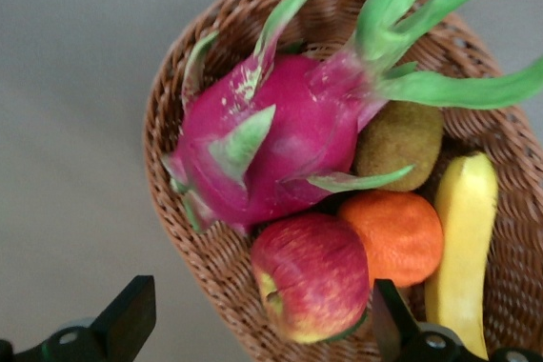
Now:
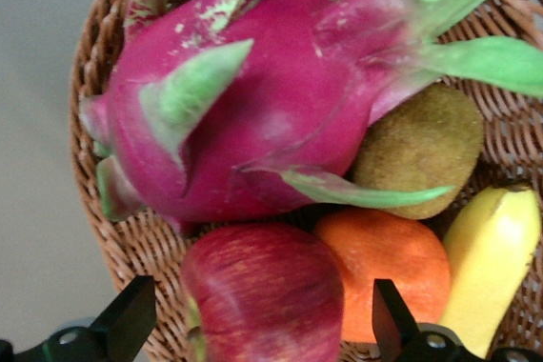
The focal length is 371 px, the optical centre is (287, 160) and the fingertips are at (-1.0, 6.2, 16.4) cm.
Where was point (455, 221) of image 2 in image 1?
[439, 187]
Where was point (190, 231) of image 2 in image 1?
[251, 231]
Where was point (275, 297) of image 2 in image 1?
[319, 258]
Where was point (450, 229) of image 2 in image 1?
[437, 193]
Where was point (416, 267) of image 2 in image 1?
[414, 224]
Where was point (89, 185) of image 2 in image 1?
[168, 216]
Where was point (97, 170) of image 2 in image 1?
[183, 201]
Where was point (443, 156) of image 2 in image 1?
[415, 143]
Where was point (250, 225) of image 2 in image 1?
[291, 218]
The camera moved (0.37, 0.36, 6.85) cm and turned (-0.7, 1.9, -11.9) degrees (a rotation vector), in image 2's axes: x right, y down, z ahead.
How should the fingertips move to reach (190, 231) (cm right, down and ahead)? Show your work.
Match in image 1: (251, 231)
Lens distortion: small
With the camera's turn undone = (251, 231) rotated by (0.7, -1.9, 11.9) degrees = (225, 216)
Parallax in x = 225 - 190 = 35 px
Pixels from centre = 225 - 287 = -62 px
Depth = (focal length × move right - pixels from centre × move ahead) / parallax = (371 × 0.37 - (-62) × 6.85) / 35 = (137.27 - (-424.7)) / 35 = 561.97 / 35 = 16.1 cm
Right of the camera = (x - centre x) × depth / focal length = (190 - 287) × 16.1 / 371 = -4.2 cm
Down from the camera = (y - centre y) × depth / focal length = (231 - 160) × 16.1 / 371 = 3.1 cm
Offset = (right, down, depth) - fingertips = (-4.2, 3.1, 16.1) - (-1.0, 6.2, 16.4) = (-3.2, -3.1, -0.3) cm
Between the fingers? no
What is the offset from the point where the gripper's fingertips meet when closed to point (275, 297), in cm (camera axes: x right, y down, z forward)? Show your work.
Match in image 1: (319, 258)
Lens distortion: small
With the camera's turn undone = (319, 258) rotated by (0.7, -1.9, 11.9) degrees = (286, 256)
Parallax in y = 256 - 297 = -41 px
Pixels from centre = 256 - 160 = 96 px
Depth = (focal length × move down - pixels from centre × move ahead) / parallax = (371 × 0.36 - 96 × 6.85) / (-41) = (133.56 - 657.6) / (-41) = -524.04 / (-41) = 12.8 cm
Right of the camera = (x - centre x) × depth / focal length = (275 - 287) × 12.8 / 371 = -0.4 cm
Down from the camera = (y - centre y) × depth / focal length = (297 - 160) × 12.8 / 371 = 4.7 cm
Offset = (right, down, depth) - fingertips = (-0.4, 4.7, 12.8) - (-1.0, 6.2, 16.4) = (0.6, -1.5, -3.6) cm
Between the fingers? maybe
